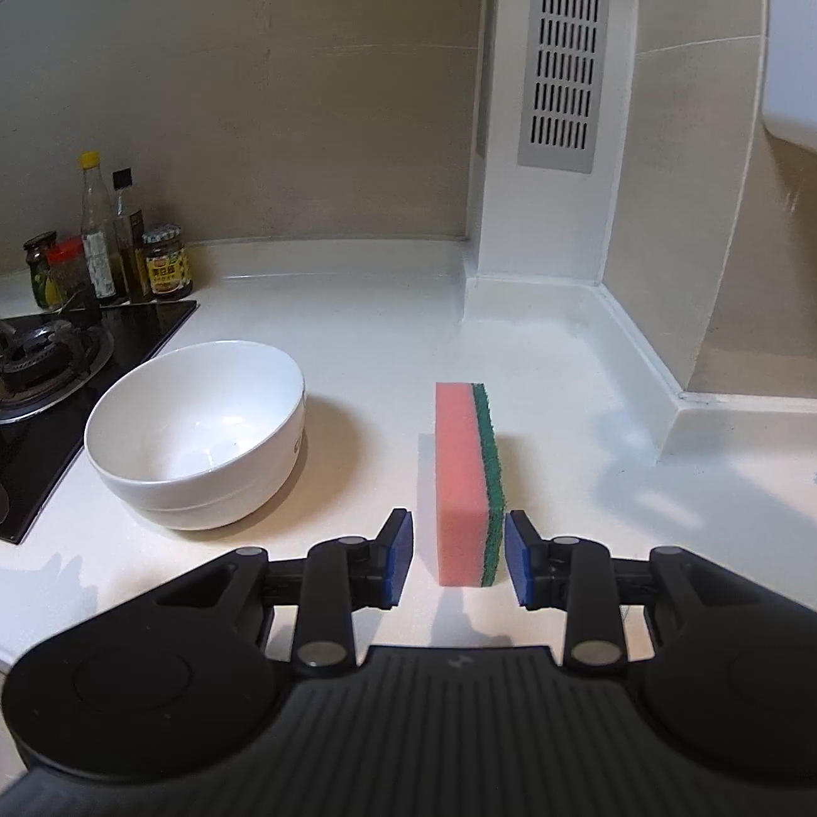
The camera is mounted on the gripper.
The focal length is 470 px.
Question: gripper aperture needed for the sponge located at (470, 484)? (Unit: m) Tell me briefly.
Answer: Around 0.034 metres across.

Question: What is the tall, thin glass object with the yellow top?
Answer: A bottle

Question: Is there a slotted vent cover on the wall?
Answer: Yes, there is.

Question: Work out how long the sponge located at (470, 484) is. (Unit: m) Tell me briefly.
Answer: About 0.127 metres.

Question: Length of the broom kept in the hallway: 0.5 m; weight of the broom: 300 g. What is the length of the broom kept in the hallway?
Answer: 0.5 m

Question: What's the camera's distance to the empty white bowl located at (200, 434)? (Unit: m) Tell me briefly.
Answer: Its depth is about 0.329 metres.

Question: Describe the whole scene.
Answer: A black gripper with blue pads reaches over a white kitchen counter, with a pink and green sponge standing between its fingers. A white bowl sits to the left, near a black stove with bottles and jars behind it. The walls are covered in beige-grey tiles, and there is a grey vent cover at the back.

